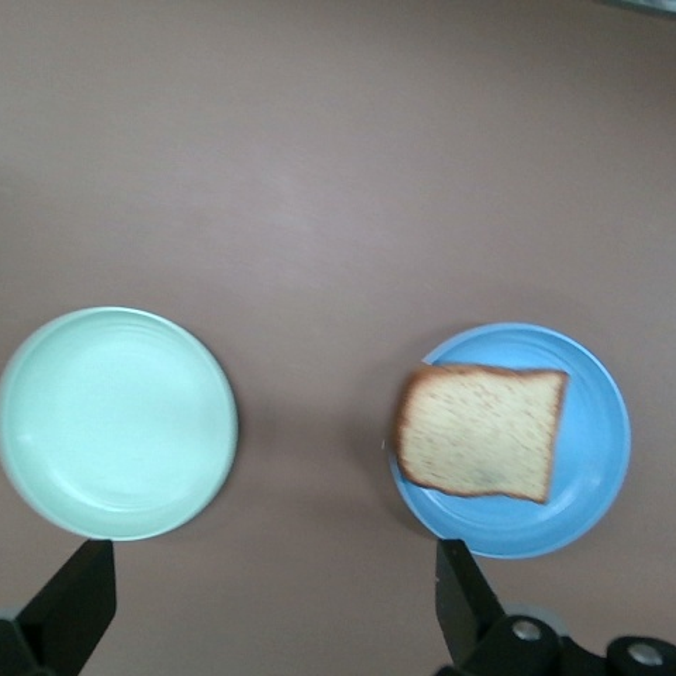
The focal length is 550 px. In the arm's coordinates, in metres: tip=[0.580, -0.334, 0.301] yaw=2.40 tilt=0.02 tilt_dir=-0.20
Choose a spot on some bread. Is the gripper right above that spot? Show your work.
Bread: at (483, 430)
Where the gripper would land: (307, 379)
Error right in the picture ≈ 0.146 m
Error up in the picture ≈ -0.039 m
Picture right, in the arm's axes = (cos(yaw), sin(yaw)) = (cos(2.40), sin(2.40)) = (-0.737, 0.675)
Picture up, in the arm's axes = (-sin(yaw), cos(yaw)) = (-0.675, -0.737)
Move = error right * picture right + error up * picture up = 0.146 * (-0.737, 0.675) + (-0.039) * (-0.675, -0.737) = (-0.081, 0.127) m
Goal = tip + move = (0.580, -0.334) + (-0.081, 0.127) = (0.499, -0.207) m
Distance to move = sqrt((-0.081)^2 + 0.127^2) = 0.151 m
Lined up (within 0.02 m)? 0.151 >= 0.02, so no
